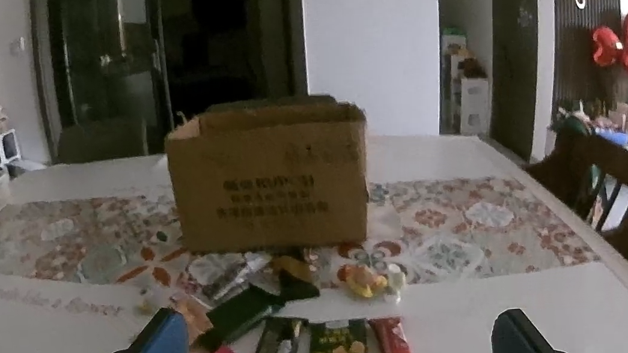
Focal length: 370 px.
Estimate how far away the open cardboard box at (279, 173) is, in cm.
42.6
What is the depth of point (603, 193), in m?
0.68
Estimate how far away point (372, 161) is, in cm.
73.8
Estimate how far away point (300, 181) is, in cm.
40.9
